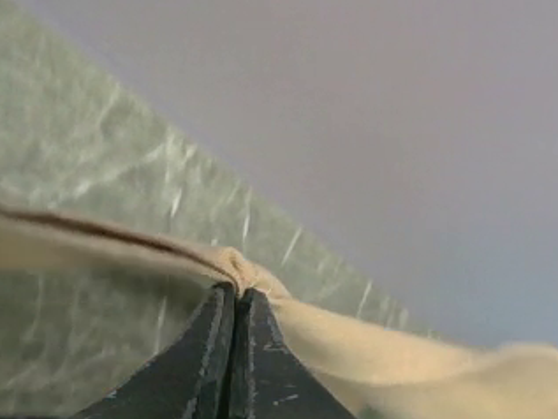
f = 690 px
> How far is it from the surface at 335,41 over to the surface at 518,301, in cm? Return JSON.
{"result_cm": 49.6}
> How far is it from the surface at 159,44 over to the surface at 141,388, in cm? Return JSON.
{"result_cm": 55.7}
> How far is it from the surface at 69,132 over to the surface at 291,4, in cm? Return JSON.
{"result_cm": 22.3}
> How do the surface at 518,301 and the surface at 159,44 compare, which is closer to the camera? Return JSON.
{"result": "surface at 159,44"}
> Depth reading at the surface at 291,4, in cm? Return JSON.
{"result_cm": 54.7}
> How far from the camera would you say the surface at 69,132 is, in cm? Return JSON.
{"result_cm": 60.3}
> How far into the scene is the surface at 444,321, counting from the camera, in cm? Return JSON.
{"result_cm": 99.4}
